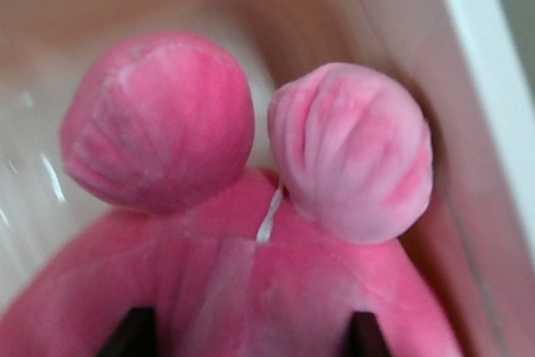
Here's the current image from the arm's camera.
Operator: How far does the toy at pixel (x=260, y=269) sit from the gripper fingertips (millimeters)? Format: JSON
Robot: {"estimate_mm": 26}
